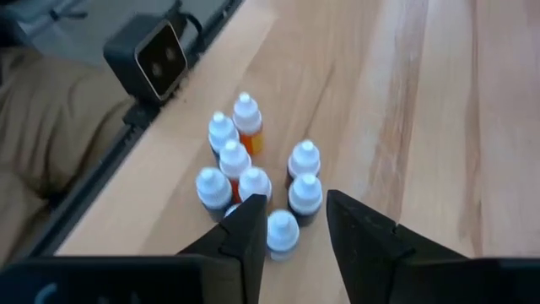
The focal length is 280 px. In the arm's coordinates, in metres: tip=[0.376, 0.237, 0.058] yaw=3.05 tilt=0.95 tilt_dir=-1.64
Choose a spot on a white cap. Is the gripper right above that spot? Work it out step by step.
White cap: pixel (214, 189)
Spot straight below the gripper: (295, 217)
Offset right in the picture ≈ -0.040 m
Offset up in the picture ≈ 0.015 m
Picture right, in the arm's axes = (cos(yaw), sin(yaw)) = (cos(3.05), sin(3.05)) = (-0.996, 0.091)
Picture up, in the arm's axes = (-sin(yaw), cos(yaw)) = (-0.091, -0.996)
Move = offset right × picture right + offset up × picture up = -0.040 × (-0.996, 0.091) + 0.015 × (-0.091, -0.996) = (0.038, -0.019) m
Goal = tip + move = (0.376, 0.237) + (0.038, -0.019) = (0.414, 0.218) m
Distance to move = √(0.038² + (-0.019)²) = 0.042 m
Lined up (within 0.02 m)? 0.042 ≥ 0.02, so no
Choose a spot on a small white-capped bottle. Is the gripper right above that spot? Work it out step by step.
Small white-capped bottle: pixel (283, 229)
Spot straight below the gripper: (295, 217)
Offset right in the picture ≈ -0.006 m
Offset up in the picture ≈ -0.006 m
Picture right, in the arm's axes = (cos(yaw), sin(yaw)) = (cos(3.05), sin(3.05)) = (-0.996, 0.091)
Picture up, in the arm's axes = (-sin(yaw), cos(yaw)) = (-0.091, -0.996)
Move = offset right × picture right + offset up × picture up = -0.006 × (-0.996, 0.091) + (-0.006) × (-0.091, -0.996) = (0.007, 0.005) m
Goal = tip + move = (0.376, 0.237) + (0.007, 0.005) = (0.383, 0.242) m
Distance to move = √(0.007² + 0.005²) = 0.009 m
Lined up (within 0.02 m)? 0.009 < 0.02, so yes
